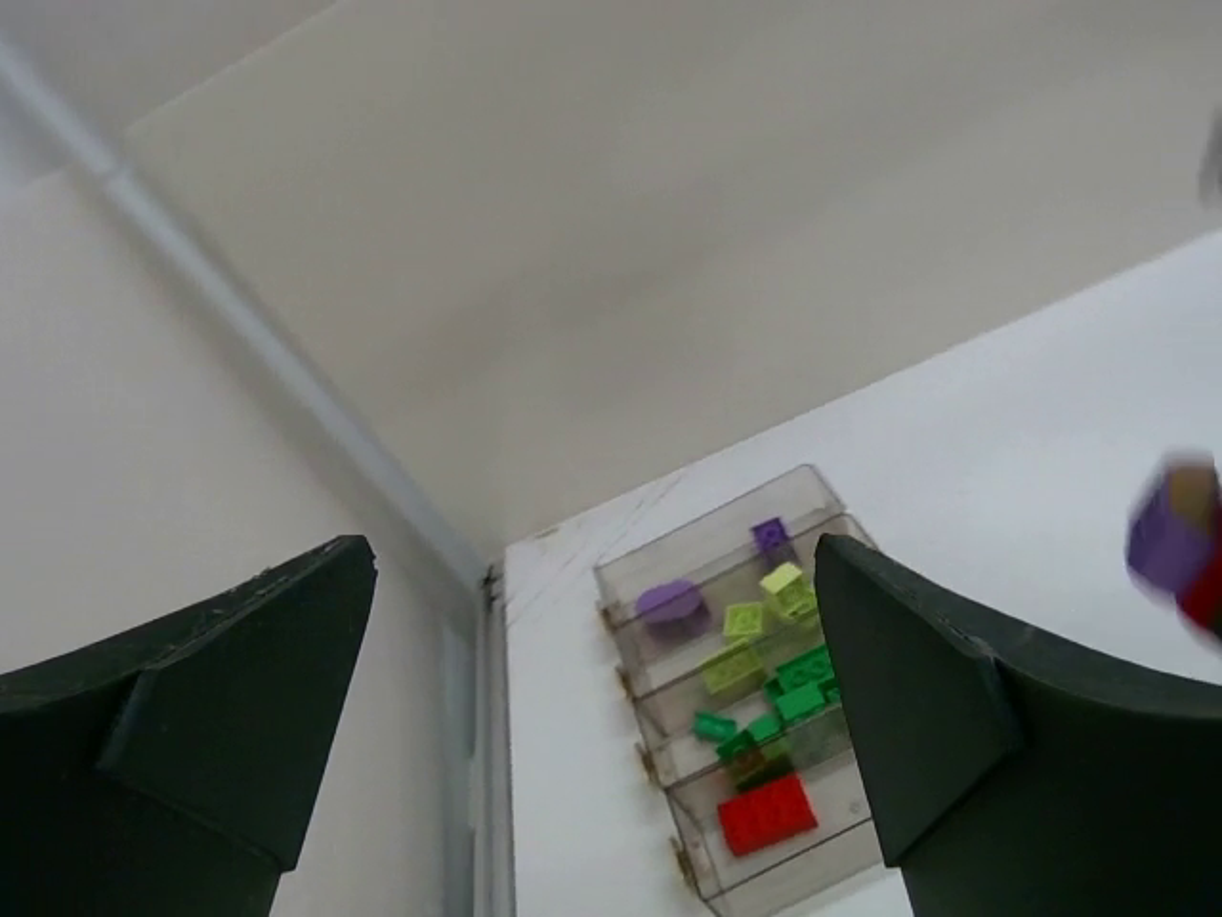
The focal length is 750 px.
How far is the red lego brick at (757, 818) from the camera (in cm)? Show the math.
Real size ≈ 6.3 cm
Opposite edges: (724, 832), (807, 799)
Size in pixels = sqrt((807 - 724)^2 + (832 - 799)^2) = 89 px
Depth = focal length * real size / size in pixels = 750 * 6.3 / 89 = 53.1 cm
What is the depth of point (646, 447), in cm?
83.4
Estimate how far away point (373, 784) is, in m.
0.631
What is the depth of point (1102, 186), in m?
0.729
